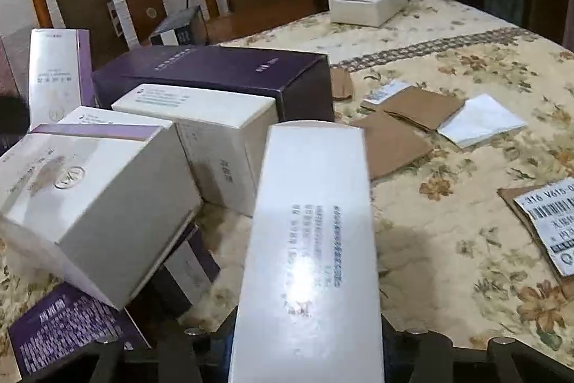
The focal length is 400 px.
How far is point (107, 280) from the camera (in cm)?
13.4
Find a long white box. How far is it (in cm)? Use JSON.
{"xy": [95, 194], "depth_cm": 12.6}
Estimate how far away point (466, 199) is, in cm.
21.1
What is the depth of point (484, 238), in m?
0.191
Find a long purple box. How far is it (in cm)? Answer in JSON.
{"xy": [297, 78], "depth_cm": 20.9}
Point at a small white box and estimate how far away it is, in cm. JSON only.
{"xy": [306, 356], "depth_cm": 8.9}
